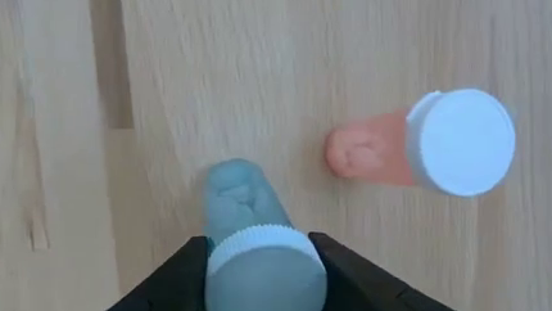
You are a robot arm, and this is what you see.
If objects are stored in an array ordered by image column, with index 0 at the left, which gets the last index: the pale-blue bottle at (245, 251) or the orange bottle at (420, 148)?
the orange bottle
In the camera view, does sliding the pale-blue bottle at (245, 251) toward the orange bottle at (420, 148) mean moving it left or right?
right
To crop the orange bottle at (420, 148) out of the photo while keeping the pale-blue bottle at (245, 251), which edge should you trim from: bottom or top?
top
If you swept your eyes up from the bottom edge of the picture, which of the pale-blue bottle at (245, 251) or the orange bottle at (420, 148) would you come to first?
the pale-blue bottle
